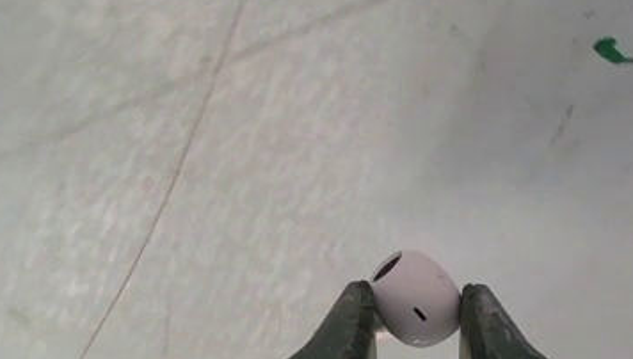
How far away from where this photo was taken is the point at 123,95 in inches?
6.48

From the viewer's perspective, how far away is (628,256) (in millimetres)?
168

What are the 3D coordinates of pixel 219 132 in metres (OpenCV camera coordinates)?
(-0.020, -0.010, 0.166)

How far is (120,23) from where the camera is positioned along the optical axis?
156 mm

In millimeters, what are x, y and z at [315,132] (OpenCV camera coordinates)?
(0, -10, 163)

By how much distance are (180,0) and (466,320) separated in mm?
81

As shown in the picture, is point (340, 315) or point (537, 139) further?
point (537, 139)

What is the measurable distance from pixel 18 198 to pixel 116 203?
23 mm

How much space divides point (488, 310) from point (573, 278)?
0.213 feet

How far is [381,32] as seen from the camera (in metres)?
0.148

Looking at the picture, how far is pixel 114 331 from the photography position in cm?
20.6

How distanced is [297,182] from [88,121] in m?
0.046

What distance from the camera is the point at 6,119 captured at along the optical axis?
6.80 inches

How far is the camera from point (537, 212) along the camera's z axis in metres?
0.165

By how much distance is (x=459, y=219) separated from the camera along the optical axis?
170 millimetres

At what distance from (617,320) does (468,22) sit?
0.285 ft

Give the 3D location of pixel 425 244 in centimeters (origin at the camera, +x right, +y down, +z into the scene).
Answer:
(2.6, 1.5, 17.5)

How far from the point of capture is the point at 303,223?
17.7 centimetres

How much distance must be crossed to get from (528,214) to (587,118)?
2.7 centimetres
